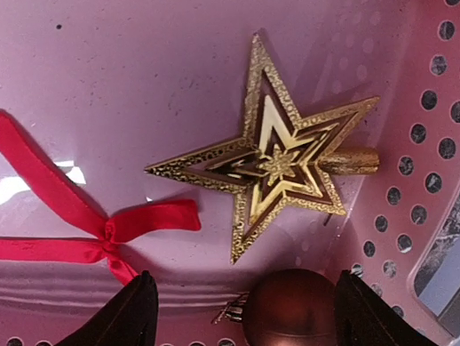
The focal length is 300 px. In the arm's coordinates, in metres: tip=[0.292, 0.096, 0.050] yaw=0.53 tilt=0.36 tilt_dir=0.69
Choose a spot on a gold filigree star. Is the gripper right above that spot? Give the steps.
Gold filigree star: pixel (275, 164)
Spot straight below the gripper: (218, 233)
Offset right in the image ≈ 0.024 m
Offset up in the image ≈ 0.030 m
Image right, in the arm's axes = (cos(yaw), sin(yaw)) = (cos(0.53), sin(0.53)) = (0.863, 0.506)
Image up, in the arm's axes = (-sin(yaw), cos(yaw)) = (-0.506, 0.863)
Move = offset right × image right + offset up × image up = 0.024 × (0.863, 0.506) + 0.030 × (-0.506, 0.863) = (0.006, 0.038) m
New position = tip + move = (0.292, 0.096) + (0.006, 0.038) = (0.298, 0.134) m
Distance to move = √(0.006² + 0.038²) = 0.038 m
Lined up (within 0.02 m)? 0.038 ≥ 0.02, so no
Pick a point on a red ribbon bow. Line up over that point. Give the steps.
Red ribbon bow: pixel (75, 221)
Spot straight below the gripper: (218, 233)
Offset right in the image ≈ -0.055 m
Offset up in the image ≈ 0.017 m
Image right, in the arm's axes = (cos(yaw), sin(yaw)) = (cos(0.53), sin(0.53)) = (0.863, 0.506)
Image up, in the arm's axes = (-sin(yaw), cos(yaw)) = (-0.506, 0.863)
Move = offset right × image right + offset up × image up = -0.055 × (0.863, 0.506) + 0.017 × (-0.506, 0.863) = (-0.056, -0.013) m
New position = tip + move = (0.292, 0.096) + (-0.056, -0.013) = (0.236, 0.083) m
Distance to move = √((-0.056)² + (-0.013)²) = 0.057 m
Lined up before the move (within 0.02 m)? 0.057 ≥ 0.02, so no
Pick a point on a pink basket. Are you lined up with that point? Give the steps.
Pink basket: pixel (146, 30)
Spot straight below the gripper: (218, 233)
Offset right in the image ≈ -0.020 m
Offset up in the image ≈ 0.081 m
Image right, in the arm's axes = (cos(yaw), sin(yaw)) = (cos(0.53), sin(0.53)) = (0.863, 0.506)
Image up, in the arm's axes = (-sin(yaw), cos(yaw)) = (-0.506, 0.863)
Move = offset right × image right + offset up × image up = -0.020 × (0.863, 0.506) + 0.081 × (-0.506, 0.863) = (-0.058, 0.060) m
New position = tip + move = (0.292, 0.096) + (-0.058, 0.060) = (0.234, 0.156) m
Distance to move = √((-0.058)² + 0.060²) = 0.083 m
Lined up (within 0.02 m)? 0.083 ≥ 0.02, so no
